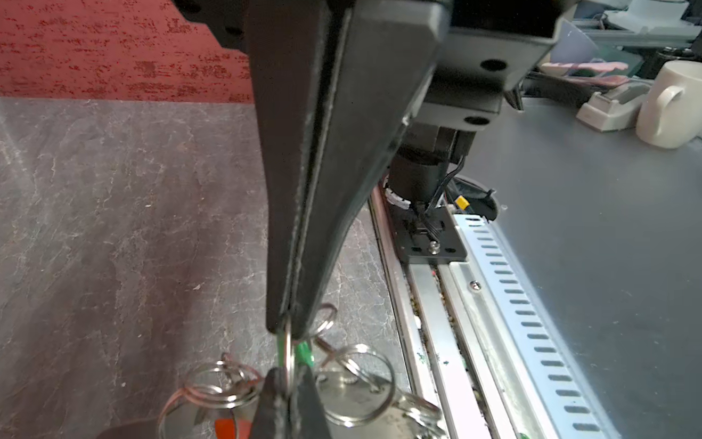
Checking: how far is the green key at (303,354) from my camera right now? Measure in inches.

3.8 in

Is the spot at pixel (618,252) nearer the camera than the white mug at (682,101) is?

yes

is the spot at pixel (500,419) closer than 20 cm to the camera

no

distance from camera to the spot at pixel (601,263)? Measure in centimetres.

43.3 cm

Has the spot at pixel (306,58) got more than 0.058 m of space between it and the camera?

yes

